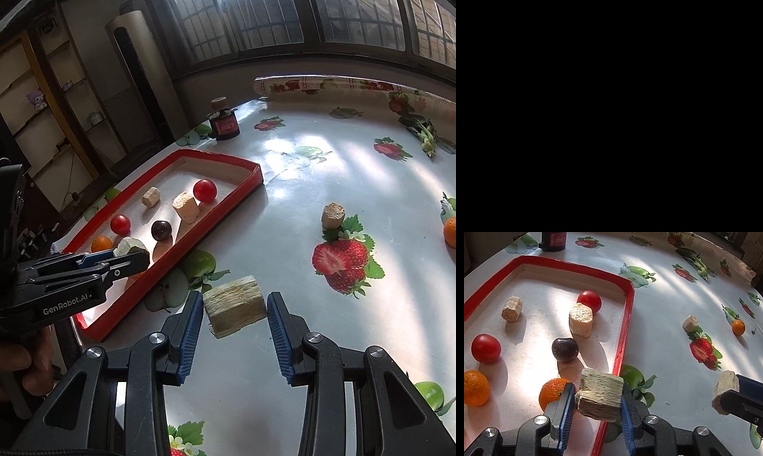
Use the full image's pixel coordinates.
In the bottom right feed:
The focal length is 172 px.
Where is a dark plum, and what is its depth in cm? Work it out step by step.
Location: (565, 350)
Opposite edges: (551, 351), (579, 350)
Span in pixels = sqrt((579 - 551)**2 + (351 - 350)**2) = 28 px
True span ~ 2.8 cm
Depth = focal length * true span / span in pixels = 172 * 2.8 / 28 = 17.2 cm
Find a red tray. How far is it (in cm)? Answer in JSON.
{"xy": [626, 316], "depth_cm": 21.6}
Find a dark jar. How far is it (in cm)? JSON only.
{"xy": [554, 233], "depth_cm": 30.7}
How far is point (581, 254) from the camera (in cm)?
35.0
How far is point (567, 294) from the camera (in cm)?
25.2
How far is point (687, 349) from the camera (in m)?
0.23
